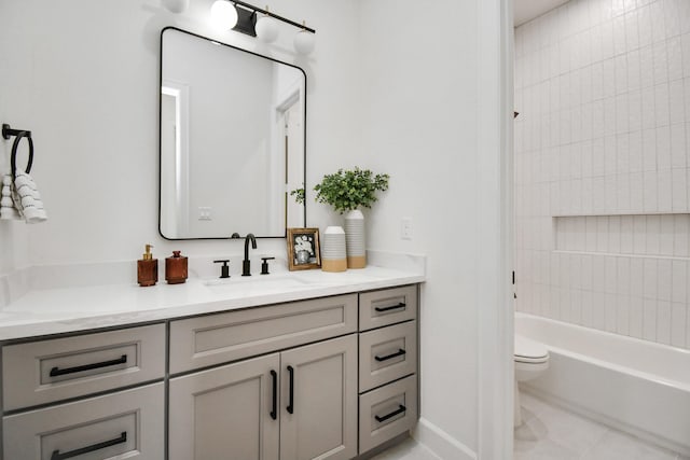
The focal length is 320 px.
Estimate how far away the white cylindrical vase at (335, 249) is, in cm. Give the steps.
Endpoints: (332, 226), (334, 272)
Real span ≈ 25.4 cm
Span in pixels = sqrt((334 - 332)^2 + (272 - 226)^2) = 46 px
Distance from the camera = focal length * real span / span in pixels = 320 * 25.4 / 46 = 176.7 cm
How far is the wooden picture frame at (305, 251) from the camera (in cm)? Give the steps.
Endpoints: (303, 227), (303, 269)
Real span ≈ 23.7 cm
Span in pixels = 269 - 227 = 42 px
Distance from the camera = focal length * real span / span in pixels = 320 * 23.7 / 42 = 180.6 cm
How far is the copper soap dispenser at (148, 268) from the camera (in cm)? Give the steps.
Endpoints: (147, 244), (146, 286)
Real span ≈ 17.5 cm
Span in pixels = sqrt((147 - 146)^2 + (286 - 244)^2) = 42 px
Distance from the camera = focal length * real span / span in pixels = 320 * 17.5 / 42 = 133.3 cm
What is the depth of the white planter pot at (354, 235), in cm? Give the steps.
Endpoints: (353, 209), (358, 268)
Real span ≈ 34.2 cm
Span in pixels = sqrt((358 - 353)^2 + (268 - 209)^2) = 59 px
Distance from the camera = focal length * real span / span in pixels = 320 * 34.2 / 59 = 185.5 cm
